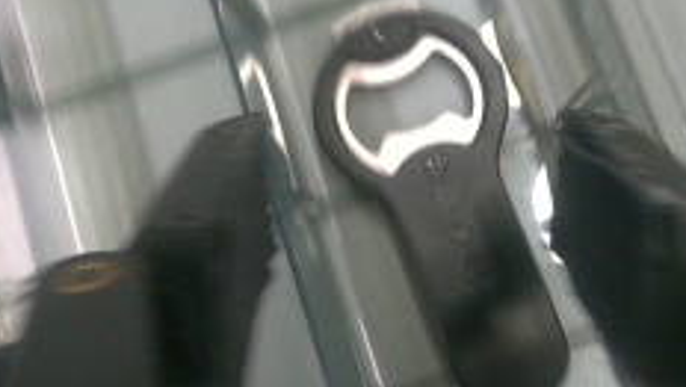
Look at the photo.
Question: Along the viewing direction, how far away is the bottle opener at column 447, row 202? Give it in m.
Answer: ~0.146 m.

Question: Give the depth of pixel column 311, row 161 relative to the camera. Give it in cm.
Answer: ~16.2 cm.

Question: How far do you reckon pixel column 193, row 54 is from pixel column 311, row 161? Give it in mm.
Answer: ~43 mm.

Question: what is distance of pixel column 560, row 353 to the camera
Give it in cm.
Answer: ~14.1 cm.

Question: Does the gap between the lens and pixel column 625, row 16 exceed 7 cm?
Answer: Yes.

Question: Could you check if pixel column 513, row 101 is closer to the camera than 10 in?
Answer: Yes.

